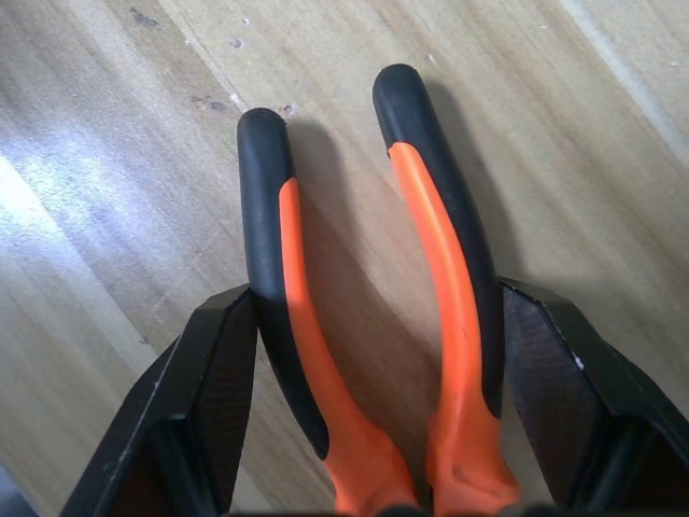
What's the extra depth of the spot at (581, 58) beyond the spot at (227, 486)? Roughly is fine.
It's 40 millimetres deeper.
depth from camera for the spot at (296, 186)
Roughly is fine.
103 millimetres, roughly.
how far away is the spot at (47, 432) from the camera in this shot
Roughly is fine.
Roughly 113 millimetres.
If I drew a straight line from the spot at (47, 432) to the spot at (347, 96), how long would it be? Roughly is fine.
It comes to 122 millimetres.
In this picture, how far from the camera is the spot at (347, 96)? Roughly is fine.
Looks like 115 millimetres.
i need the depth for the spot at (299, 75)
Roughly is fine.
The camera is 115 millimetres from the spot at (299, 75).
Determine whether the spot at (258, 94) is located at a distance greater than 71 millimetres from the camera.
yes
